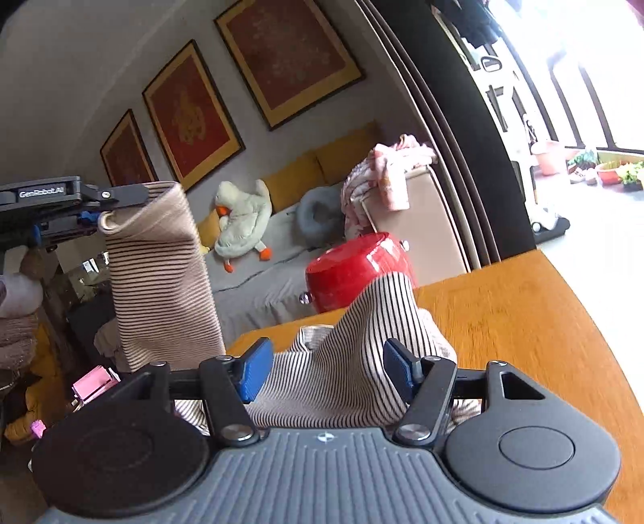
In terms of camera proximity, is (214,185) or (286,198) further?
(214,185)

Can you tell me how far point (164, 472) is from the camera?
40mm

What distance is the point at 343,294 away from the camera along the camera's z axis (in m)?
0.662

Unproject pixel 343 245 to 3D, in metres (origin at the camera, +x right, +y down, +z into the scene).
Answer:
(0.048, -0.074, 0.808)

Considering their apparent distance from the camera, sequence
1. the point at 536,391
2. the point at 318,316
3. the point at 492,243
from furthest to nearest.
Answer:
the point at 492,243
the point at 318,316
the point at 536,391

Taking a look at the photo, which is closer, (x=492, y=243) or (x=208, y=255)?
(x=492, y=243)

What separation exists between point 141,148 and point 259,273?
176.4cm

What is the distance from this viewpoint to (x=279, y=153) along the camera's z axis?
180.2 centimetres

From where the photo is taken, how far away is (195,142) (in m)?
1.962

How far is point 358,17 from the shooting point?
83.4 centimetres

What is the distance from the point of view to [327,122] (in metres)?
1.640

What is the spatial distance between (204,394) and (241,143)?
6.809ft

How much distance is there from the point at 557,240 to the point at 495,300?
60.70 inches

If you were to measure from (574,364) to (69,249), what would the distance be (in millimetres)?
3531

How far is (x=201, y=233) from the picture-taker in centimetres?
213.1

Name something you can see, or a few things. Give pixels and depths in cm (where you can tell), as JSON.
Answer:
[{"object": "wooden table", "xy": [523, 322], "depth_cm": 22.7}, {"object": "garment", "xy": [362, 350]}, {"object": "red basin", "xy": [354, 270], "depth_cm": 65.1}]

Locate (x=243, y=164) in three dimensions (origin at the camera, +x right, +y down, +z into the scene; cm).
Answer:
(-56.1, -74.2, 190.7)

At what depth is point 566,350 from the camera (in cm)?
16.7
